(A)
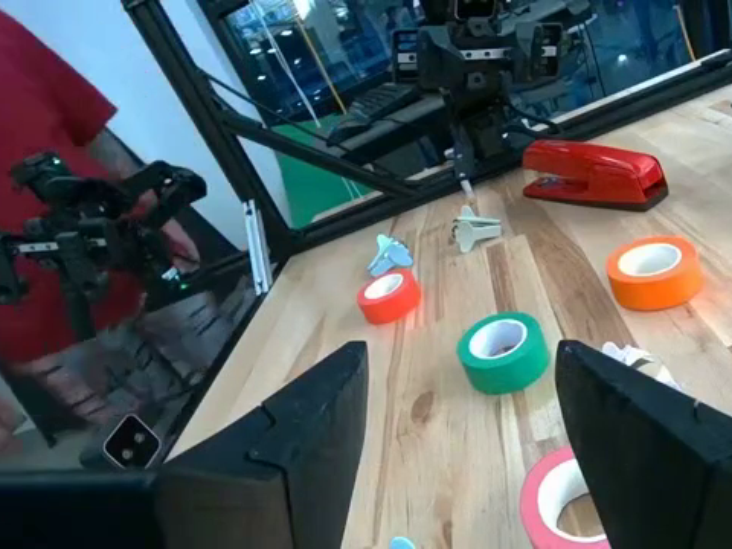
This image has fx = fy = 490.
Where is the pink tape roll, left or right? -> Right.
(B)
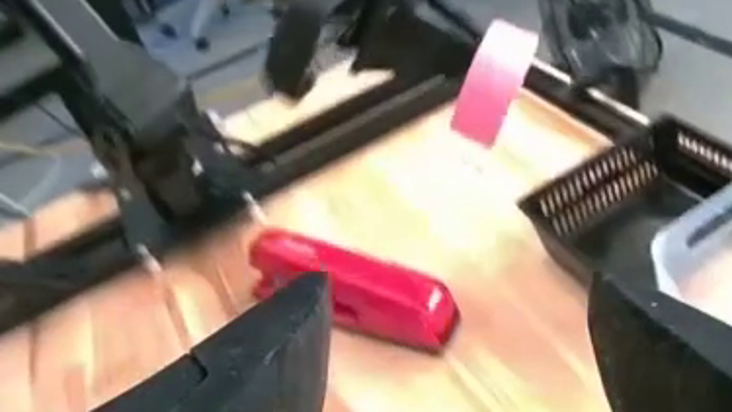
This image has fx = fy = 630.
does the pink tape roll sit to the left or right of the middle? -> Right.
